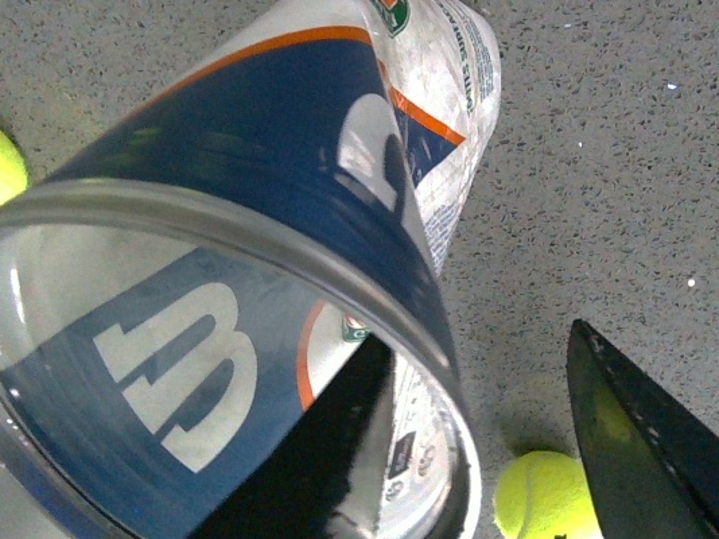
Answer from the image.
Operator: How far are the gripper fingertips from the tennis ball at column 543, row 504, in mm?
Robot: Around 276 millimetres to the tennis ball at column 543, row 504.
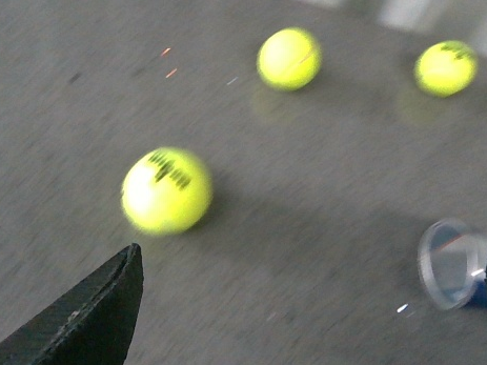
Operator: How far are the gripper fingertips from the tennis ball at column 165, row 196, in mm?
Robot: Around 235 millimetres to the tennis ball at column 165, row 196.
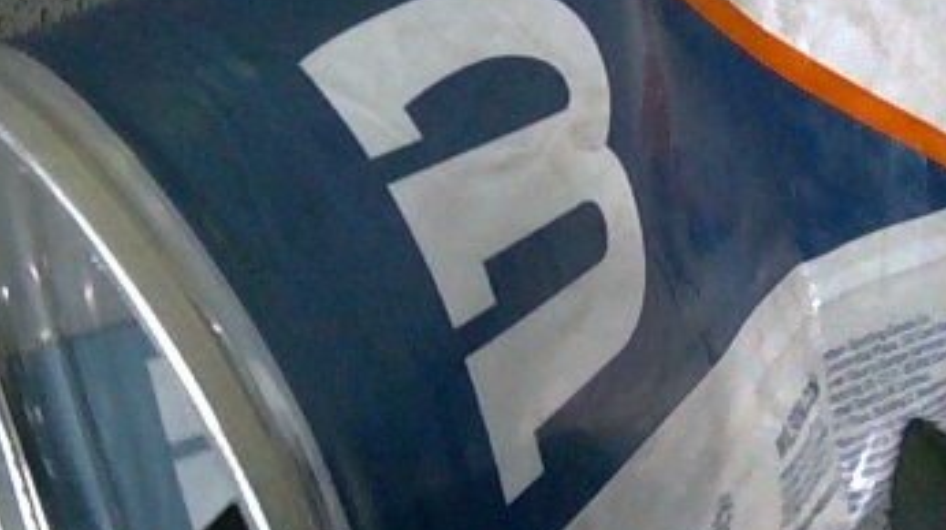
Operator: How far are the gripper fingertips from the can at column 520, row 233, in mm?
Robot: Around 29 millimetres to the can at column 520, row 233.
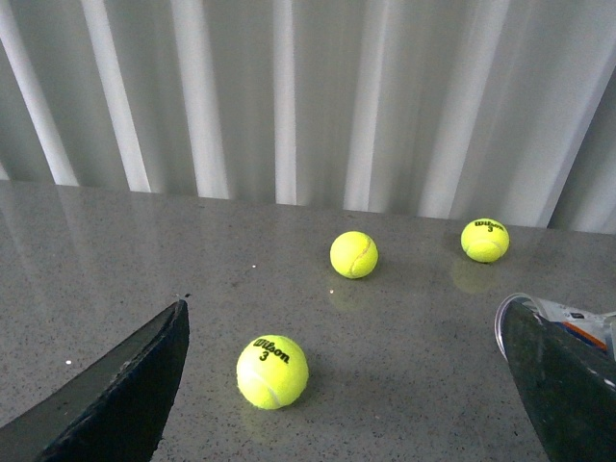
Operator: How far are the gripper fingertips from the tennis ball at column 272, row 366, in mm?
Robot: Around 269 millimetres to the tennis ball at column 272, row 366.
